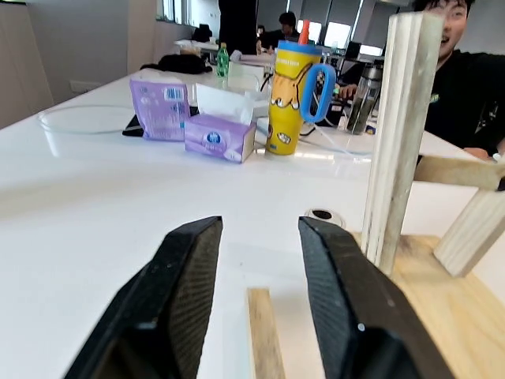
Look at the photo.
(1) the depth at the purple tissue pack located at 160,103? Round it.
Solution: From the viewpoint of this photo, the purple tissue pack located at 160,103 is 45 cm away.
(2) Any idea how wide the yellow cup is? Round it.
Solution: The width of the yellow cup is 11 cm.
(3) From the camera, how far is the yellow cup? Round it.
Solution: Measured from the camera, the yellow cup is 42 cm away.
